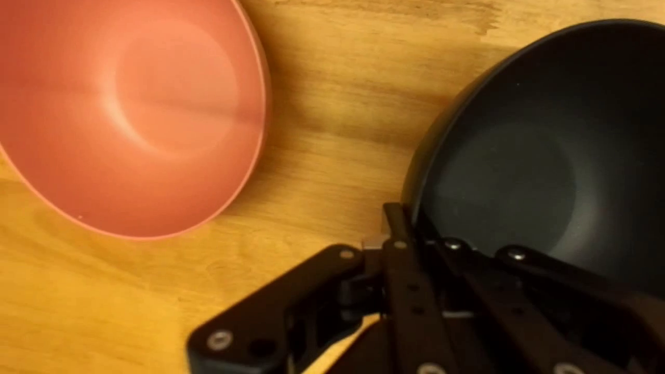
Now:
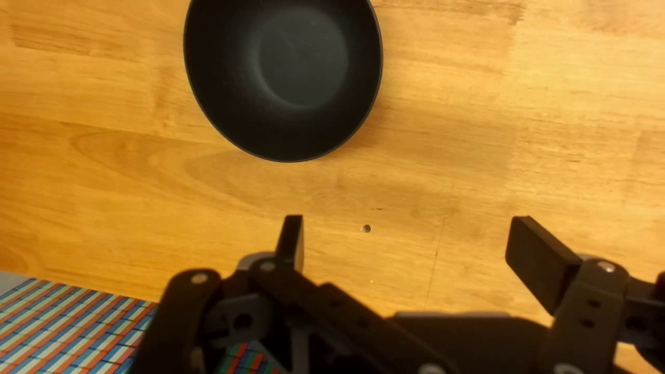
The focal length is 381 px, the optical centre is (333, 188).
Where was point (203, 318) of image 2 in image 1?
on the gripper
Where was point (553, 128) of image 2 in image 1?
hidden
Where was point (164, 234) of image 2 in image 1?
[19, 304]
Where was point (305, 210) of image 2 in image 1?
[198, 284]
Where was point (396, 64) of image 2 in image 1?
[312, 88]
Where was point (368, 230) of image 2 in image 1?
hidden
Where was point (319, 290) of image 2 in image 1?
on the gripper
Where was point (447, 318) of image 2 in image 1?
on the gripper
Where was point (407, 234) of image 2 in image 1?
hidden
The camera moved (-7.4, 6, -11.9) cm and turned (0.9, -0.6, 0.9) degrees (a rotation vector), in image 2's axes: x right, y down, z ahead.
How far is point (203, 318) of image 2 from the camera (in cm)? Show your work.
Same point in image 1: it moves with the camera, so can't triangulate
Depth by eye ~ 9.4 cm
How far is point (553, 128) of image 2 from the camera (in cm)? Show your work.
Same point in image 1: hidden, so can't triangulate
Depth by eye ~ 36.8 cm
